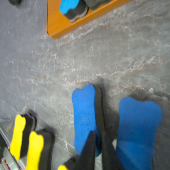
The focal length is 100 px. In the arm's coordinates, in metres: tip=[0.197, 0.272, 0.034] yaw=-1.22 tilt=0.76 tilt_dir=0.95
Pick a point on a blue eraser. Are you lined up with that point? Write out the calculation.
Blue eraser: at (84, 114)
Spot straight below the gripper: (97, 137)
Gap right in the picture ≈ -0.016 m
Gap up in the picture ≈ 0.018 m
Picture right, in the arm's axes = (cos(yaw), sin(yaw)) = (cos(-1.22), sin(-1.22)) = (0.344, -0.939)
Picture up, in the arm's axes = (-sin(yaw), cos(yaw)) = (0.939, 0.344)
Move = gap right × picture right + gap up × picture up = -0.016 × (0.344, -0.939) + 0.018 × (0.939, 0.344) = (0.011, 0.021) m
Target = tip + move = (0.197, 0.272) + (0.011, 0.021) = (0.208, 0.293) m
Distance to move = √(0.011² + 0.021²) = 0.024 m
Lined up (within 0.02 m)? 0.024 ≥ 0.02, so no
